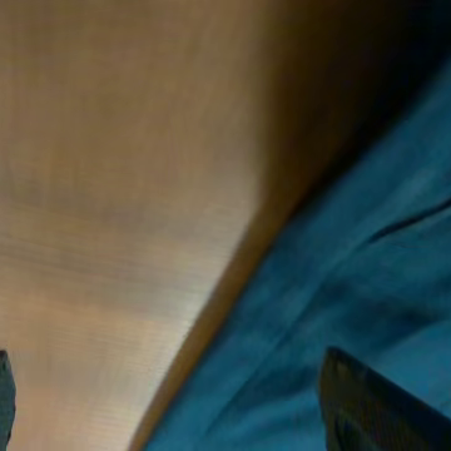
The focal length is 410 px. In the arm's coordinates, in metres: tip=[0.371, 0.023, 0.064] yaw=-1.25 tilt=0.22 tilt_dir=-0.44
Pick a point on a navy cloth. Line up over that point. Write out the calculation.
Navy cloth: at (411, 276)
Going straight down, the gripper lands at: (139, 255)
Offset right in the picture ~ 0.116 m
Offset up in the picture ~ -0.010 m
Picture right, in the arm's axes = (cos(yaw), sin(yaw)) = (cos(-1.25), sin(-1.25)) = (0.315, -0.949)
Picture up, in the arm's axes = (-sin(yaw), cos(yaw)) = (0.949, 0.315)
Move = offset right * picture right + offset up * picture up = 0.116 * (0.315, -0.949) + (-0.010) * (0.949, 0.315) = (0.027, -0.113) m
Target = tip + move = (0.371, 0.023) + (0.027, -0.113) = (0.398, -0.090) m
Length of the move = sqrt(0.027**2 + (-0.113)**2) = 0.116 m
Lined up before the move (within 0.02 m)? 0.116 >= 0.02, so no
